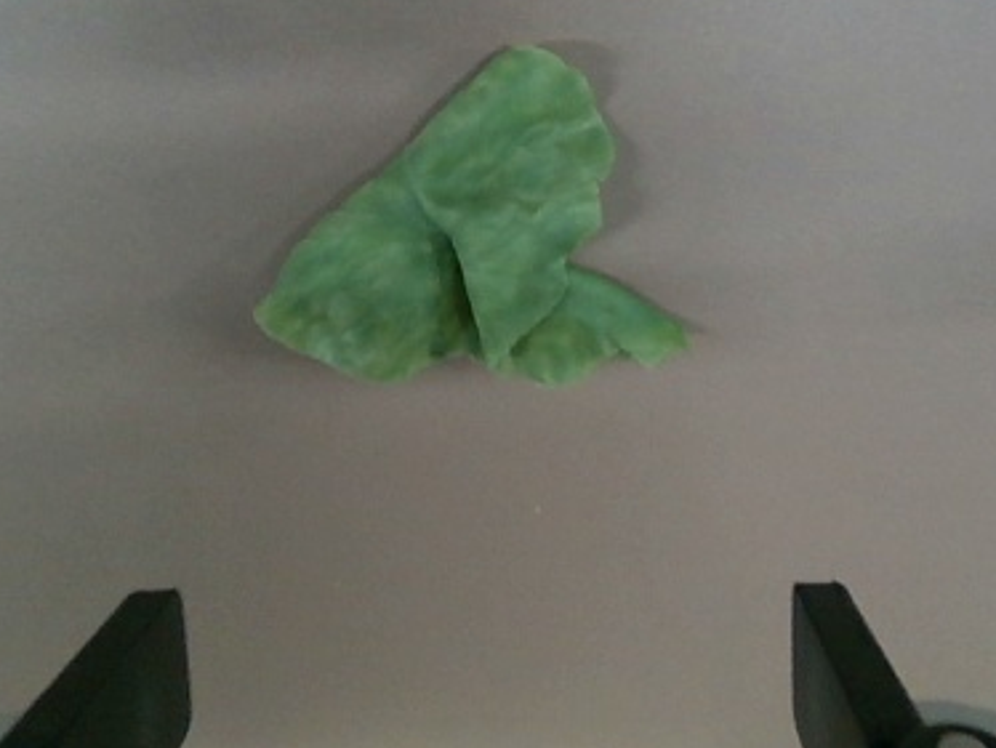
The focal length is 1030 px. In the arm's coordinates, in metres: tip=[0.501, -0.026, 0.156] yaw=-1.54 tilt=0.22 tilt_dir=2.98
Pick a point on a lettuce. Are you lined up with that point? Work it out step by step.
Lettuce: at (475, 235)
Going straight down, the gripper lands at: (540, 260)
Gap right in the picture ≈ -0.019 m
Gap up in the picture ≈ 0.008 m
Picture right, in the arm's axes = (cos(yaw), sin(yaw)) = (cos(-1.54), sin(-1.54)) = (0.031, -1.000)
Picture up, in the arm's axes = (-sin(yaw), cos(yaw)) = (1.000, 0.031)
Move = gap right · picture right + gap up · picture up = -0.019 · (0.031, -1.000) + 0.008 · (1.000, 0.031) = (0.007, 0.019) m
Target = tip + move = (0.501, -0.026) + (0.007, 0.019) = (0.508, -0.007) m
Length of the move = √(0.007² + 0.019²) = 0.02025 m
Lined up (within 0.02 m)? 0.02025 ≥ 0.02, so no
